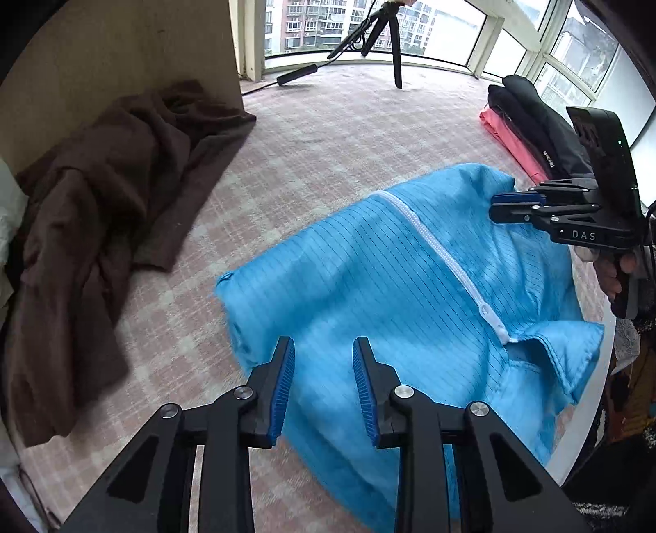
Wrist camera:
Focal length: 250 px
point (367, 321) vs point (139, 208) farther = point (139, 208)
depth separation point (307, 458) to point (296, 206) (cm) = 11
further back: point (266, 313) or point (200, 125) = point (200, 125)
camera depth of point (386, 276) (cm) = 15
